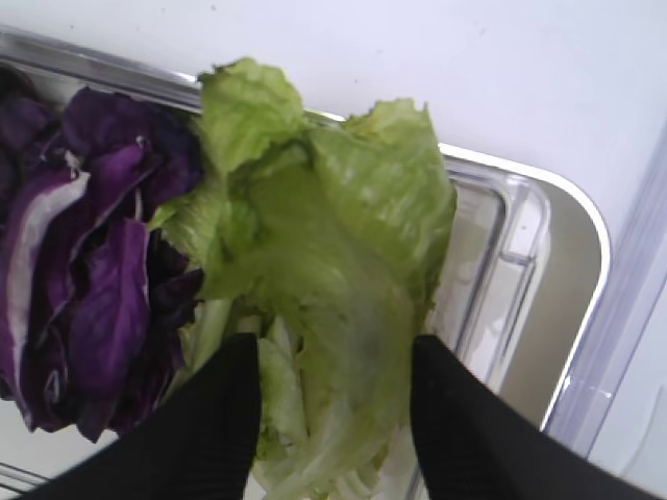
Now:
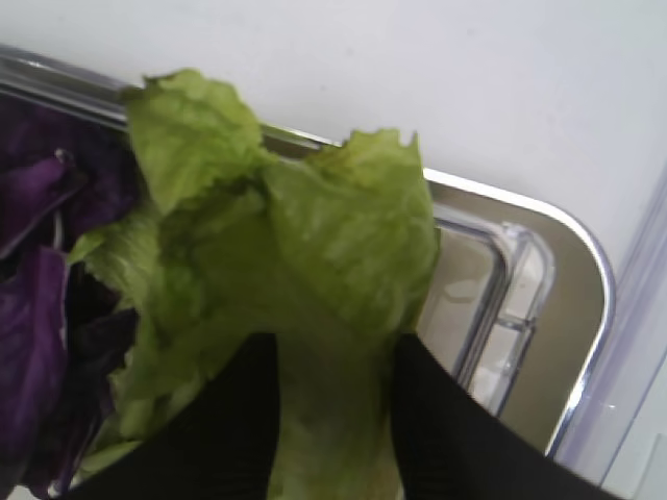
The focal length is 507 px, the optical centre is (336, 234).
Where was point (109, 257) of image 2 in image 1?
[179, 226]
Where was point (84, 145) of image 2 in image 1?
[158, 133]
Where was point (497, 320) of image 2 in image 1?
[502, 256]
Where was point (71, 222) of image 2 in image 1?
[149, 197]
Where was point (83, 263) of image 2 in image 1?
[160, 229]
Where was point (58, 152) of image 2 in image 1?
[139, 139]
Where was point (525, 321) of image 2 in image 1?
[528, 257]
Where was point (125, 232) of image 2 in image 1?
[191, 206]
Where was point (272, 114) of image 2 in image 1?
[308, 102]
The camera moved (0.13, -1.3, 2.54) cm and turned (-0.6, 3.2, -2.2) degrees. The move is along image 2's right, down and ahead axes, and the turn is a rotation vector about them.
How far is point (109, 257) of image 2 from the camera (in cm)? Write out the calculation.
In image 1: (179, 226)
Lens distortion: small
Corrected for the turn = (179, 226) rotated by (0.6, -3.2, 2.2) degrees = (148, 214)
Parallax in y = 214 - 257 = -43 px
Pixels from centre = 214 - 234 = -20 px
Depth = (focal length * move down - pixels from centre * move ahead) / parallax = (507 * (-1.3) - (-20) * 2.54) / (-43) = (-659.1 - (-50.8)) / (-43) = -608.3 / (-43) = 14.1 cm
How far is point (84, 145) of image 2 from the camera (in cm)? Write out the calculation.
In image 1: (158, 133)
Lens distortion: small
Corrected for the turn = (158, 133) rotated by (0.6, -3.2, 2.2) degrees = (129, 118)
Parallax in x = 129 - 84 = 45 px
Pixels from centre = 129 - 336 = -207 px
Depth = (focal length * move right - pixels from centre * move ahead) / parallax = (507 * 0.13 - (-207) * 2.54) / 45 = (65.91 - (-525.78)) / 45 = 591.69 / 45 = 13.1 cm
